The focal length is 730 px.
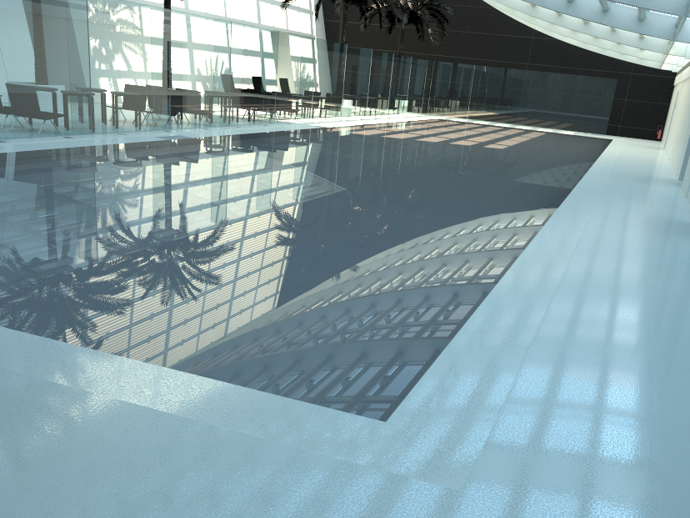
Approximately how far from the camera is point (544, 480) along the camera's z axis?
3354 millimetres

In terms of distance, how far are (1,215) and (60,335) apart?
3808 millimetres

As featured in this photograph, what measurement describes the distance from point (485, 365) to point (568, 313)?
65.0 inches

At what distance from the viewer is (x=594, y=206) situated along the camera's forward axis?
1277 centimetres

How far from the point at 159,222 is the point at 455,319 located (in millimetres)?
4005

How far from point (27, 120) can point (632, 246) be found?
11.0 metres

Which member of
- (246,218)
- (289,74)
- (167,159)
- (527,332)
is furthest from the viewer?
(289,74)

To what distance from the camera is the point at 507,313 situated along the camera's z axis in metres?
6.11

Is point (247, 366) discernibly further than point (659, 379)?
No

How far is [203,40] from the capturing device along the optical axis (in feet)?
63.5

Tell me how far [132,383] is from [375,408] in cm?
139

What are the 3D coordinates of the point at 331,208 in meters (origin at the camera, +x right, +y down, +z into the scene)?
(-0.19, -0.69, 10.31)

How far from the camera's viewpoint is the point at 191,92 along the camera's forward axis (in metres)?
19.1

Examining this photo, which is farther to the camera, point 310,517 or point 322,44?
point 322,44

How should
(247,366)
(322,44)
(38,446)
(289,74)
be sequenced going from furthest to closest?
(322,44)
(289,74)
(247,366)
(38,446)

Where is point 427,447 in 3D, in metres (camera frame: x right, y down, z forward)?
(0.43, 0.96, 3.64)

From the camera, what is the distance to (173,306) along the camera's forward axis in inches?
218

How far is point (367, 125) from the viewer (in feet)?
91.8

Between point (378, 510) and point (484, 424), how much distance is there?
117 cm

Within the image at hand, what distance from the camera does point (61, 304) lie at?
5339 millimetres

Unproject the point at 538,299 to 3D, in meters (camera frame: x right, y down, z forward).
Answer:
(1.76, 0.37, 6.58)

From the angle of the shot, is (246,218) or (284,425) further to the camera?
(246,218)

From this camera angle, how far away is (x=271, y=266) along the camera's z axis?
6.94m
